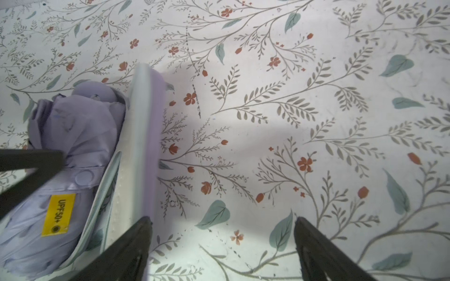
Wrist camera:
Tell me the distance from the viewpoint to the lilac fabric @ (75, 124). Give it in cm. Tell me briefly.
=> Roughly 15.2 cm.
I need to center on the lilac fabric @ (75, 124). Shift left or right? Tell me briefly.
=> Going by the photo, left.
Give the vertical distance between the gripper's pointing direction and the lilac fabric @ (75, 124) in the hand-mounted camera view. Give it in cm. Tell me briefly.
=> Approximately 3.1 cm up.
